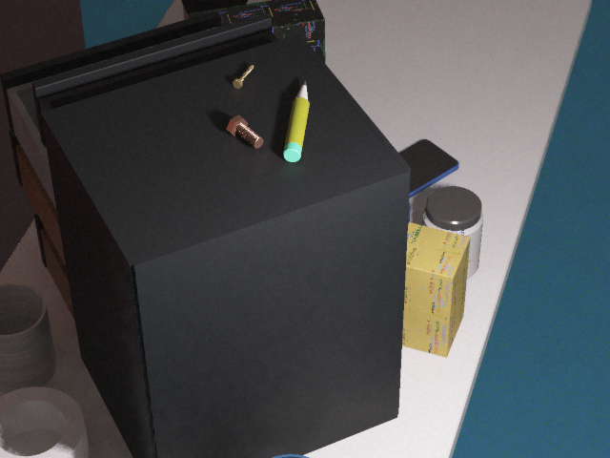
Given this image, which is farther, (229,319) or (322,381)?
(322,381)

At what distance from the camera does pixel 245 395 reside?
1.574 m

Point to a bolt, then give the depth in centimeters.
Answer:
(244, 132), 149.5 centimeters

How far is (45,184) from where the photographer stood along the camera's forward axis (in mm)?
1716

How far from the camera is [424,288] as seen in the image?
1.723 metres

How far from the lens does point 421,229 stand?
1751mm

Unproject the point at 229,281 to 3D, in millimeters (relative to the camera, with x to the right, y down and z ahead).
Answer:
(-71, 49, 1454)

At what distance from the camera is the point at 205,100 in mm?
1551

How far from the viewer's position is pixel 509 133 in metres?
2.073

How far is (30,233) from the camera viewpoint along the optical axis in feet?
6.376

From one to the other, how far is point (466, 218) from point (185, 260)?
0.497 m

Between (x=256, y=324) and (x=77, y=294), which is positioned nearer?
(x=256, y=324)

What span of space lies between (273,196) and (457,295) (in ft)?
1.235

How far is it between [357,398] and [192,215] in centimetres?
34.4

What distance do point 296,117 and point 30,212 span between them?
120.4 cm

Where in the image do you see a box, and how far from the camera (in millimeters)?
(434, 288), 1717 millimeters

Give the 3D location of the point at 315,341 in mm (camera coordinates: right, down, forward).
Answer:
(11, 113, 1571)

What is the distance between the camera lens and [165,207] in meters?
1.439

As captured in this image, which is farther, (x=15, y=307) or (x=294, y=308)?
(x=15, y=307)
